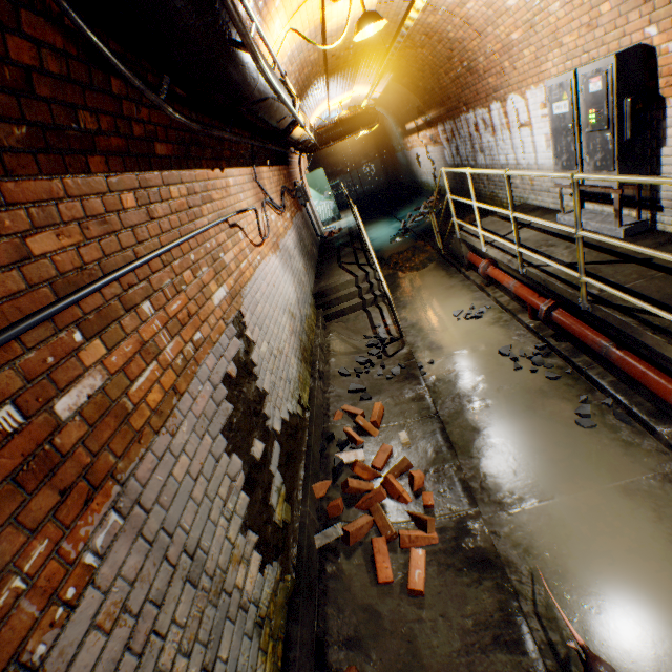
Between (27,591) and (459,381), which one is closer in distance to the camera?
(27,591)

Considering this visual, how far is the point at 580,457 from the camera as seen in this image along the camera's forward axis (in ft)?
10.1

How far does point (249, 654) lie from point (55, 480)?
57.1 inches

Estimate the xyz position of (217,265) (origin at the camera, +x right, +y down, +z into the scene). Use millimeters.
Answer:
(-1054, -632, 2998)

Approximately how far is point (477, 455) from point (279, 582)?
7.46ft

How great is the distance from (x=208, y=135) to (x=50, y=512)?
3181 mm

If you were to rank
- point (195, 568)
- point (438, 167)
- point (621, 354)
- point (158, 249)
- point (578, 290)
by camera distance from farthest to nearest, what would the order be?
1. point (438, 167)
2. point (578, 290)
3. point (621, 354)
4. point (158, 249)
5. point (195, 568)

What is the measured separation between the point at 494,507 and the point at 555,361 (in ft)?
7.06

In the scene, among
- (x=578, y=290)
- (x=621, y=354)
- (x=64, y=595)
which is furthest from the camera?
(x=578, y=290)

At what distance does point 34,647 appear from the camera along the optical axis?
97 centimetres

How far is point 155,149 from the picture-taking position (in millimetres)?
2213

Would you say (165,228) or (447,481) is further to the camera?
(447,481)

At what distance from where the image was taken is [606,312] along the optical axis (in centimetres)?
312

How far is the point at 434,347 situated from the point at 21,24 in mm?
5220

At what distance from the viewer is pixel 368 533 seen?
292 centimetres

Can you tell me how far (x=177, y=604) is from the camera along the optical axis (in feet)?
4.87

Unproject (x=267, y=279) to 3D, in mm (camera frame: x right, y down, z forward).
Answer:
(-887, -724, 4332)

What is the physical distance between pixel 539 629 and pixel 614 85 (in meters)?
4.94

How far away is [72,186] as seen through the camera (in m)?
1.50

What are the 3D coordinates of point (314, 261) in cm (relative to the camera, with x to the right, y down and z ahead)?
(-57, -195, 885)

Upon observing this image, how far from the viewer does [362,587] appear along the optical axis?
2543 mm

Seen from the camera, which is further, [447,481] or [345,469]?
[345,469]

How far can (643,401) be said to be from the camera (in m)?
3.16
